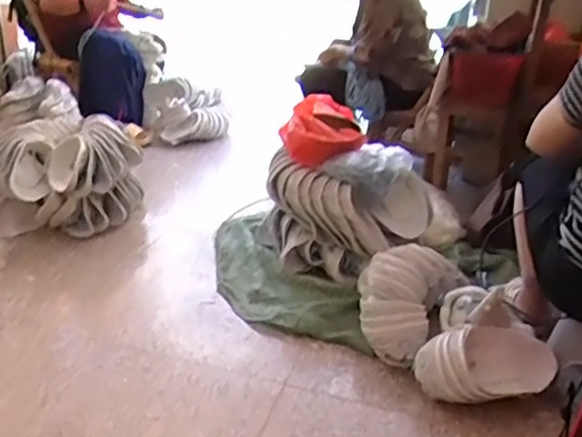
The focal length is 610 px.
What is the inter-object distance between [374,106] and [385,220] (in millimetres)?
950

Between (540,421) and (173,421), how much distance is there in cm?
72.7

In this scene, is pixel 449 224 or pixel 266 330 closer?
pixel 266 330

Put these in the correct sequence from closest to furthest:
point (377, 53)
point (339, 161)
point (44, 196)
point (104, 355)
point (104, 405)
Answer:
1. point (104, 405)
2. point (104, 355)
3. point (339, 161)
4. point (44, 196)
5. point (377, 53)

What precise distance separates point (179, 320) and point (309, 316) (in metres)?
0.324

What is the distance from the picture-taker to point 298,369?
1371 millimetres

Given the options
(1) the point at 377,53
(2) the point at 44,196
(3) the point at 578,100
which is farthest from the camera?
(1) the point at 377,53

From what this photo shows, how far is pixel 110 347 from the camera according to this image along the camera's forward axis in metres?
1.406

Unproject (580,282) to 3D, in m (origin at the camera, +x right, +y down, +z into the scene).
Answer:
(0.559, 0.124, 1.183)

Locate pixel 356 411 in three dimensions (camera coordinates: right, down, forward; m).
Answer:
(0.130, 0.386, 1.226)

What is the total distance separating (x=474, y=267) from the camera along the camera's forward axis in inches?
69.85

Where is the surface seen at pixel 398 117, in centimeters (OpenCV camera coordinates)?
(46.7, -43.5, 265.9)

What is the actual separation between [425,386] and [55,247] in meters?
1.184

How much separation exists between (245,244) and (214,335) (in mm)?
439

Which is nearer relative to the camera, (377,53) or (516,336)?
(516,336)

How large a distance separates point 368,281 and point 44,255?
979mm

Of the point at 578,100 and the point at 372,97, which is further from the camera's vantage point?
the point at 372,97

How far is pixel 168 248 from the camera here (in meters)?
1.855

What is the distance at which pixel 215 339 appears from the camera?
144.4 centimetres

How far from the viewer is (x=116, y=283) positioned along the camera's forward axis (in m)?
1.655

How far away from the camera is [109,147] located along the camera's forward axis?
6.591 feet

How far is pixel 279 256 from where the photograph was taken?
1783 millimetres

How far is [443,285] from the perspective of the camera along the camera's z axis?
1.571 meters
